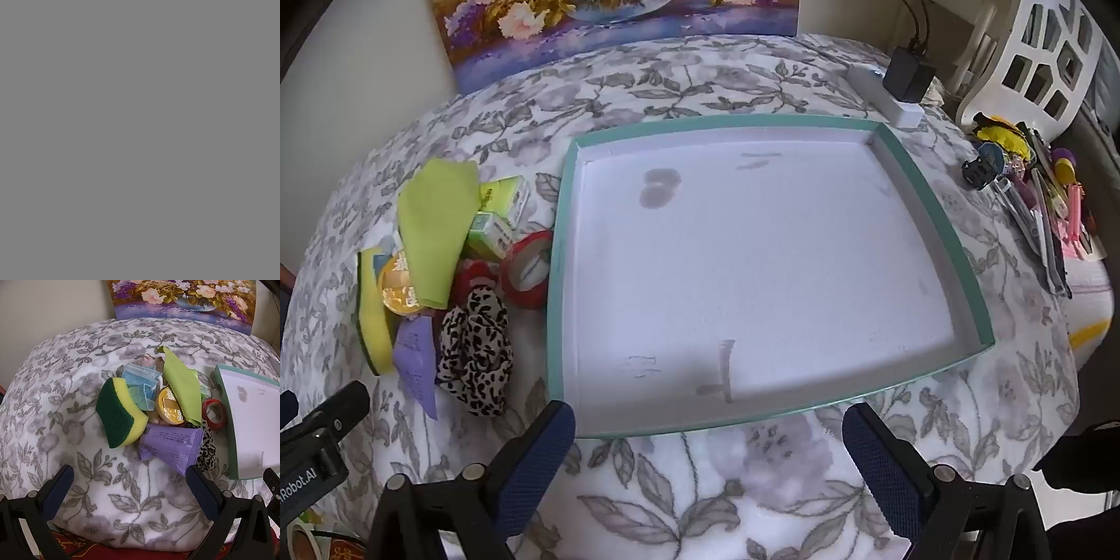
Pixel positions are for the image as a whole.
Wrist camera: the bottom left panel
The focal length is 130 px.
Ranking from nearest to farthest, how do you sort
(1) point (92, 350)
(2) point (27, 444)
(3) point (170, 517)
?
(3) point (170, 517) < (2) point (27, 444) < (1) point (92, 350)

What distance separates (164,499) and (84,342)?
0.492 m

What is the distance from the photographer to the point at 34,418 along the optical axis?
0.263 m

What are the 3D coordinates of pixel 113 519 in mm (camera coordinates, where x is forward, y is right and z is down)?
(164, -39, 159)

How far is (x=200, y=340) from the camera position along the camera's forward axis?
1.023ft

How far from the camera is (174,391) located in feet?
0.555

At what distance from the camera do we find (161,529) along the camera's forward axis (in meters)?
0.152

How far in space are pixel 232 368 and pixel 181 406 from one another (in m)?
0.200

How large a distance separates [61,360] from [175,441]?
0.418 metres

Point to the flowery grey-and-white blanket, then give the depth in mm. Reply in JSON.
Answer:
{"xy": [43, 413], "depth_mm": 264}

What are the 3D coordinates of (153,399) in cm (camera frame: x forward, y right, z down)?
(18.2, 1.9, -2.8)

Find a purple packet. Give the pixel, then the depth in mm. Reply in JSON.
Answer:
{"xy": [170, 445], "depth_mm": 162}

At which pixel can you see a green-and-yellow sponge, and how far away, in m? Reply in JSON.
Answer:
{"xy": [120, 417], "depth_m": 0.172}

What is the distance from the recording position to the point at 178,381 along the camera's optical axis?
167mm

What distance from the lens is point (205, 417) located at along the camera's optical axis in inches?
8.10

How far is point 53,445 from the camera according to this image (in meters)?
0.227

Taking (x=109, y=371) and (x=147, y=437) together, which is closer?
(x=147, y=437)

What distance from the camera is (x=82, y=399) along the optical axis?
0.264 meters

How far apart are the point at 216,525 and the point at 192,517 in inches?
6.43

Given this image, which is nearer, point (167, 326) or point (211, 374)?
point (211, 374)
